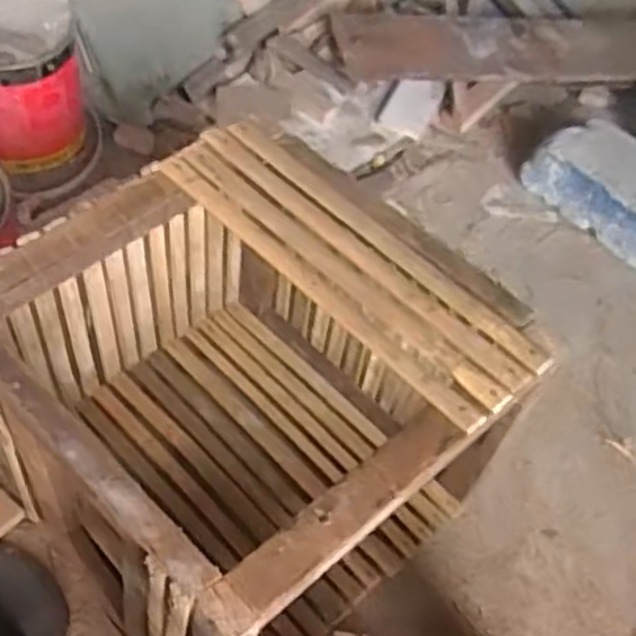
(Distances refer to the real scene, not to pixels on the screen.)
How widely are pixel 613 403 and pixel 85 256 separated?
1.945 feet

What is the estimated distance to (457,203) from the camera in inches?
41.48

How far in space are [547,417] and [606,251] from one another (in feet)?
0.842

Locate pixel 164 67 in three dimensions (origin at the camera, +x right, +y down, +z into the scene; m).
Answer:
(-0.197, -0.317, 1.056)

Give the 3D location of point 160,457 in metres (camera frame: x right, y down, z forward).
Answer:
(-0.150, 0.133, 0.754)

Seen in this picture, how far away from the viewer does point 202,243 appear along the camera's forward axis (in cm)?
75.3

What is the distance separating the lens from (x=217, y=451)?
2.505ft

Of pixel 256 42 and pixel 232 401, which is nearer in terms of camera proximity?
pixel 232 401

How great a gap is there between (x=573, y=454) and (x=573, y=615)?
17.4 centimetres

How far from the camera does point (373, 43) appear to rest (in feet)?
3.740

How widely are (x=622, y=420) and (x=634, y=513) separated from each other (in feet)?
0.361

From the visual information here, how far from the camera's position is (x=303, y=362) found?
0.831m

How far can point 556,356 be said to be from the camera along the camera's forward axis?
57.8 cm

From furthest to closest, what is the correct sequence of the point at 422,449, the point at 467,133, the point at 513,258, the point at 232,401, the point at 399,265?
the point at 467,133
the point at 513,258
the point at 232,401
the point at 399,265
the point at 422,449

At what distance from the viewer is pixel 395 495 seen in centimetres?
49.6

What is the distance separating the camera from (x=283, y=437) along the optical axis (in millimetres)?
779

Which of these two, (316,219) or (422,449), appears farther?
(316,219)

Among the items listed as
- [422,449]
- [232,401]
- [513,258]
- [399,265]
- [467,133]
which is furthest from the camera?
[467,133]

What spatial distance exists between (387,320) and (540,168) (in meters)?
0.553

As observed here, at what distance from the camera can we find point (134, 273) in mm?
712

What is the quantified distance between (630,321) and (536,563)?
0.339 metres

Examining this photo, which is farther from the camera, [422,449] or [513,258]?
[513,258]

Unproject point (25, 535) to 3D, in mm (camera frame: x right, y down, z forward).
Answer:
(-264, 196, 693)
